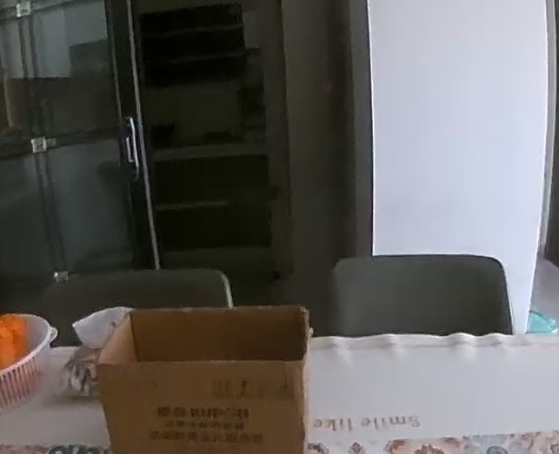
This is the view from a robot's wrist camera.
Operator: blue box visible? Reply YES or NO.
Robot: NO
